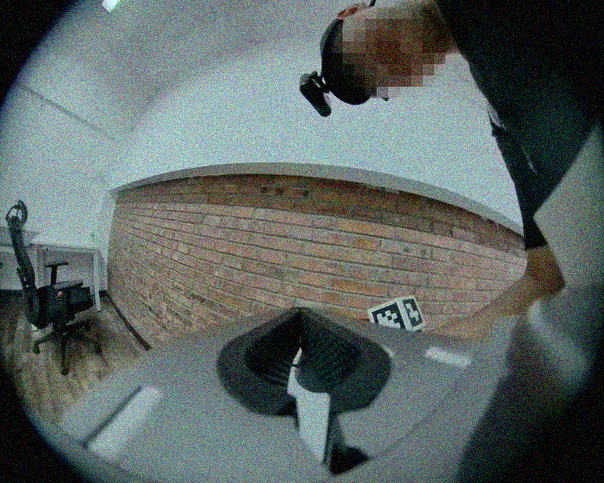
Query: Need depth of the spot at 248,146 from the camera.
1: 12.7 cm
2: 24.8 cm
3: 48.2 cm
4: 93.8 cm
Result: 3
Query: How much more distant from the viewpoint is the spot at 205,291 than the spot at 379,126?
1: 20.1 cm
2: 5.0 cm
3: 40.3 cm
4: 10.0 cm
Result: 1
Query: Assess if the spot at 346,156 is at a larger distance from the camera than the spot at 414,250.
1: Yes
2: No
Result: 2
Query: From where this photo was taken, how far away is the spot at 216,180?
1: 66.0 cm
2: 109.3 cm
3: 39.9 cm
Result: 1
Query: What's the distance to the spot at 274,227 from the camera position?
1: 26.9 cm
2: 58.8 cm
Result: 2
